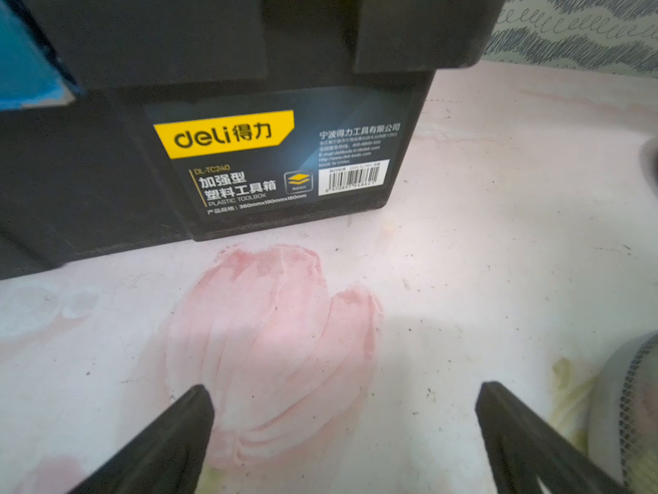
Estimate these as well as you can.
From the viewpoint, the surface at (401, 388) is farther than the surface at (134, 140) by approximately 3.1 cm.
